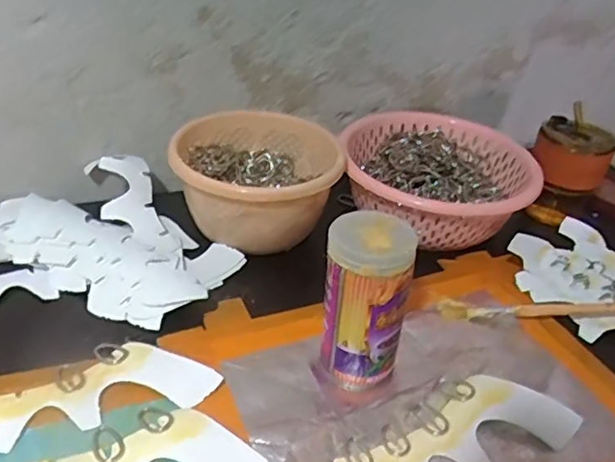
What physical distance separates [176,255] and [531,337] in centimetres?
34.2

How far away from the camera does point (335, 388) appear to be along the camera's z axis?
48.4cm

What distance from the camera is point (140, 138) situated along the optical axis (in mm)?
652

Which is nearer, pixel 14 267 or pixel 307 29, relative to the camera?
pixel 14 267

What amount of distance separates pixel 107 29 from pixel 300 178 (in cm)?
24.7

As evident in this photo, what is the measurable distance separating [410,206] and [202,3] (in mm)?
290

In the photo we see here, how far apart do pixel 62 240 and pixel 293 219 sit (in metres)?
0.22

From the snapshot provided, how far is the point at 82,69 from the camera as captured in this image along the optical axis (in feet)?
1.96

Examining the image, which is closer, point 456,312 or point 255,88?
point 456,312

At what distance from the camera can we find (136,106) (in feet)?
2.08

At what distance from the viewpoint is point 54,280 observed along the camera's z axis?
1.795ft

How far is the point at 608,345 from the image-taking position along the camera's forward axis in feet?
1.77

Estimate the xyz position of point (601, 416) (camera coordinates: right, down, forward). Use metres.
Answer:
(0.237, 0.150, 0.478)

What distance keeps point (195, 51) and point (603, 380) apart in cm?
50.1

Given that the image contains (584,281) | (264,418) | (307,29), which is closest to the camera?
(264,418)

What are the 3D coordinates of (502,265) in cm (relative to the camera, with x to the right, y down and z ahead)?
(20.2, 3.6, 61.3)

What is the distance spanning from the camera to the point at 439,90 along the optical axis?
73.2 cm

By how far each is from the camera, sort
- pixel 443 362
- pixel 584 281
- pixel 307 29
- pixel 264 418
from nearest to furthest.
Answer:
pixel 264 418, pixel 443 362, pixel 584 281, pixel 307 29

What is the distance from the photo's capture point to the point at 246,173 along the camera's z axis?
0.64 m

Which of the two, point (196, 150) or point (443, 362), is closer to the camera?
point (443, 362)

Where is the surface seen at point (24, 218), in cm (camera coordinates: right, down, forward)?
(-27.9, -1.2, 58.4)

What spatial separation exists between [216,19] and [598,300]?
0.47 m

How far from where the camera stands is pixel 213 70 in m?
0.64
